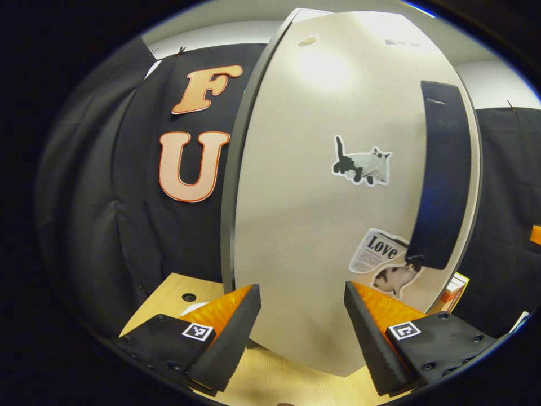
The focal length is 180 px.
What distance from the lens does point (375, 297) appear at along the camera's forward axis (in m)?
0.098

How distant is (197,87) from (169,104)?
0.163 meters

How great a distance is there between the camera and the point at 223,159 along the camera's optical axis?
72.2 centimetres

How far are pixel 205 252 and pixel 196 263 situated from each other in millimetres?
99

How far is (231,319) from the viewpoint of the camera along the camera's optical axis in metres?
0.088

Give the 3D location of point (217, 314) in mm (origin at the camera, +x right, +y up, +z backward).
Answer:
(-38, -79, -91)

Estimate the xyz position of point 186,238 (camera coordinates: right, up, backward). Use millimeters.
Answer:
(-407, -186, -778)

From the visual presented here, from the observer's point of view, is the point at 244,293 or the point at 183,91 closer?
the point at 244,293

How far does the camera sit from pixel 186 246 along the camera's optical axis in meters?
0.785

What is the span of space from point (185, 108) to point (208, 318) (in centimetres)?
90.7

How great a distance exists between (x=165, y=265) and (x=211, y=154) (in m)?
0.687

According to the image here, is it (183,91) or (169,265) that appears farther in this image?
(169,265)

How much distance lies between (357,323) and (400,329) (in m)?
0.041

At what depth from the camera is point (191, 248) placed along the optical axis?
0.788m

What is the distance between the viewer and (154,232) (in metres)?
0.770

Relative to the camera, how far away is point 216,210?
0.763m

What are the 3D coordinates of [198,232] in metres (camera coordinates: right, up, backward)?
(-0.335, -0.150, -0.776)

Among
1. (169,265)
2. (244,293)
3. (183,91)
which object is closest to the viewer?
(244,293)

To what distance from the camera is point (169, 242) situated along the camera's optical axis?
2.547 feet

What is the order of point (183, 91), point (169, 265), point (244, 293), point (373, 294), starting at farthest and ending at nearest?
point (169, 265), point (183, 91), point (244, 293), point (373, 294)

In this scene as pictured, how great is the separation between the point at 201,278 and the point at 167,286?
21.4 centimetres

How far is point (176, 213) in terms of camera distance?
757 mm
